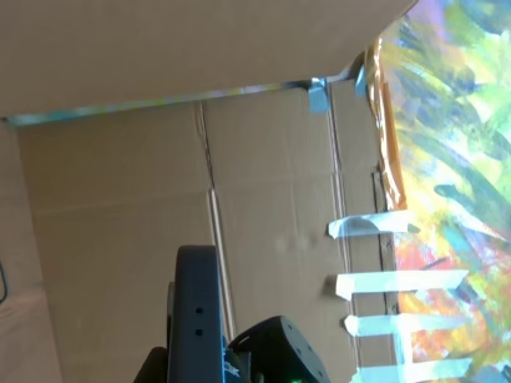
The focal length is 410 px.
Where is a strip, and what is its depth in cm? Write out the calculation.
Location: (408, 280)
Endpoints: (335, 287), (461, 281)
Apparent size = √((461 − 335)² + (287 − 281)²) = 126 px
Real size ≈ 31.7 cm
Depth = focal length × real size / apparent size = 410 × 31.7 / 126 = 103.2 cm
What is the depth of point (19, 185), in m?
0.929
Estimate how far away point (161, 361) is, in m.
0.084
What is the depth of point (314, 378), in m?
0.278
